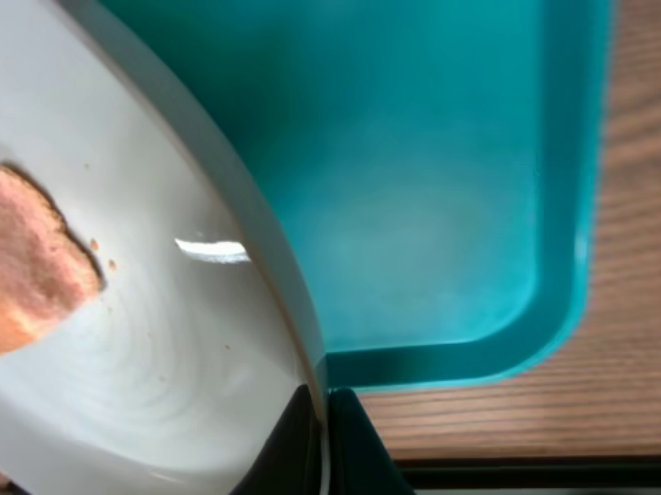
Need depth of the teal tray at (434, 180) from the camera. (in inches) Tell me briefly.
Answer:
The teal tray at (434, 180) is at a depth of 6.9in.
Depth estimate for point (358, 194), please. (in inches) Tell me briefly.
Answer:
From the lens, point (358, 194) is about 7.1in away.
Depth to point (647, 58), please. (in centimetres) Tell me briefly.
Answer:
The depth of point (647, 58) is 14.8cm.
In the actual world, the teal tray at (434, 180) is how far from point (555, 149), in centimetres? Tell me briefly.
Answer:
The Euclidean distance from the teal tray at (434, 180) to point (555, 149) measures 4.4cm.
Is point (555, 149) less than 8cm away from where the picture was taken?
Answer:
no
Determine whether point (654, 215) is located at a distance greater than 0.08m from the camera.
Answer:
yes
